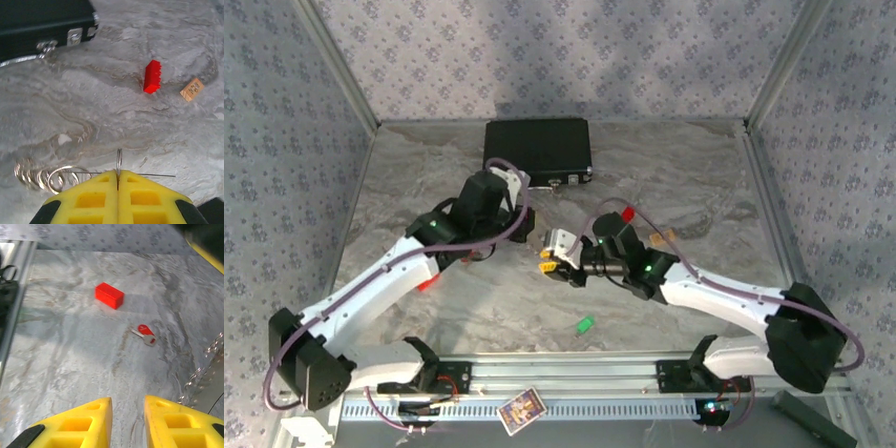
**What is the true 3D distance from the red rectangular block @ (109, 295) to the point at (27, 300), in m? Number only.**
0.171

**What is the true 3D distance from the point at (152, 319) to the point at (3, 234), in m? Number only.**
0.497

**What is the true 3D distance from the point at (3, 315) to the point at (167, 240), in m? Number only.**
0.542

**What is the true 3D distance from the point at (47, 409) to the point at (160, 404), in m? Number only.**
0.221

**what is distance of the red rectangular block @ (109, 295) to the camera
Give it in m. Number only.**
0.382

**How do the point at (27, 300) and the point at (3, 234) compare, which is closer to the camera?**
point at (27, 300)

